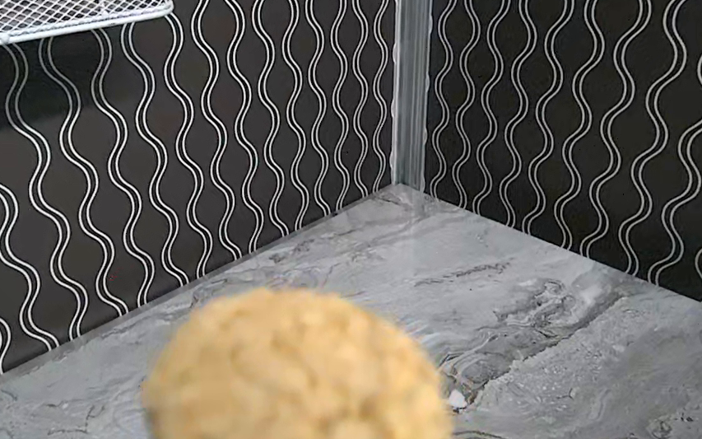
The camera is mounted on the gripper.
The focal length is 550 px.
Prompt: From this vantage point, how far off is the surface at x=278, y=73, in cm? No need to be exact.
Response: It's 70 cm away.

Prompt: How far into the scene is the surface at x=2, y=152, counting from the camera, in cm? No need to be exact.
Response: It's roughly 49 cm from the lens.

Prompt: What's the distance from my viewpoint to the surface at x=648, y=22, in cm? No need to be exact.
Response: About 62 cm.

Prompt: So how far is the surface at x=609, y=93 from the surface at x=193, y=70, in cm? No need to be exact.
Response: Around 48 cm, point to point.

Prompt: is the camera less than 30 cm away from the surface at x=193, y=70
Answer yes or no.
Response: No.

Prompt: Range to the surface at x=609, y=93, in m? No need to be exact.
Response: 0.68 m, roughly.

